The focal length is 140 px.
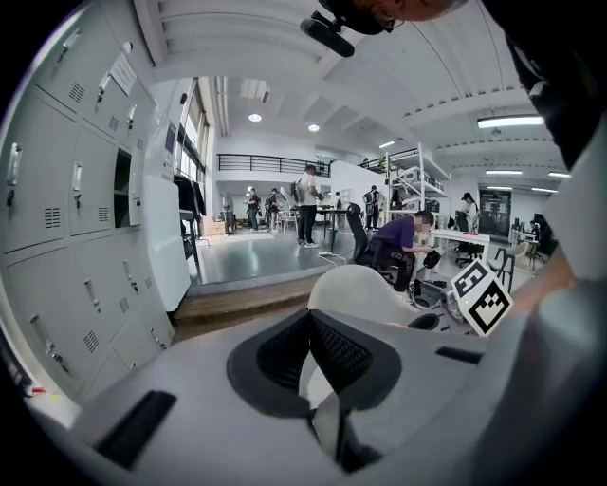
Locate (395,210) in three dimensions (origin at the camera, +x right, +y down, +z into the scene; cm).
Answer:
(143.9, -48.6, 203.4)

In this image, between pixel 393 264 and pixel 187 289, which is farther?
pixel 393 264

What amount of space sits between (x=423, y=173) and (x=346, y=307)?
2188mm

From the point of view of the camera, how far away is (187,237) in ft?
5.514

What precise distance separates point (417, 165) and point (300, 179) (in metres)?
2.065

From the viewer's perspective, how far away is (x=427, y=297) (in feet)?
4.162

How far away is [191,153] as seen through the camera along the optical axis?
9.042 ft

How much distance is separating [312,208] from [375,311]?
235.8 cm

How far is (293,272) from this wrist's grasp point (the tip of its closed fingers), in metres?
1.551

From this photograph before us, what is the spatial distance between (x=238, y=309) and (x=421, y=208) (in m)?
2.475

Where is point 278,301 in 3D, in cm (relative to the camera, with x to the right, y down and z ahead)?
(-24.3, 54.3, 120.9)

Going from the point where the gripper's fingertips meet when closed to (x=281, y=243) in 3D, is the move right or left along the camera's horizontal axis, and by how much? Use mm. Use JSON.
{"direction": "left", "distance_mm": 537}

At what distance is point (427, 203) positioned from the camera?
2.013 meters

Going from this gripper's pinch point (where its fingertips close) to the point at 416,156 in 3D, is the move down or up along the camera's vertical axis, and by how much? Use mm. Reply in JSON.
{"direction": "up", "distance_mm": 1269}

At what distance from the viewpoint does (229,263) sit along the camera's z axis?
185.4 cm

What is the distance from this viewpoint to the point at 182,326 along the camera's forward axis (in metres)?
0.851

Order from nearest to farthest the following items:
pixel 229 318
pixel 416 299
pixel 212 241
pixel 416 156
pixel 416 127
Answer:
pixel 229 318
pixel 416 299
pixel 416 156
pixel 416 127
pixel 212 241

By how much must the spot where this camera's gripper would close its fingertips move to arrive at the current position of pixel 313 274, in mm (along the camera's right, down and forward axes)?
(89, 367, 1622)

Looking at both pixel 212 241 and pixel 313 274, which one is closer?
pixel 313 274

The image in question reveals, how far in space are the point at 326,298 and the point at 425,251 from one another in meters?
1.616

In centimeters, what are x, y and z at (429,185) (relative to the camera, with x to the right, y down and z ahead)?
(180.9, -80.9, 163.3)

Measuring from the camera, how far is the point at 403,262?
1360 mm

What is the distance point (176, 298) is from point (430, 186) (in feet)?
10.650

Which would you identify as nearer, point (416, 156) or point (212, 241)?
point (416, 156)

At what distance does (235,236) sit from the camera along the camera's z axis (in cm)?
389.5

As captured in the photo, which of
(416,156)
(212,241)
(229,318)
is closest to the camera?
(229,318)

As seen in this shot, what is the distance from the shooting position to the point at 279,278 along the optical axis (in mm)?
1558
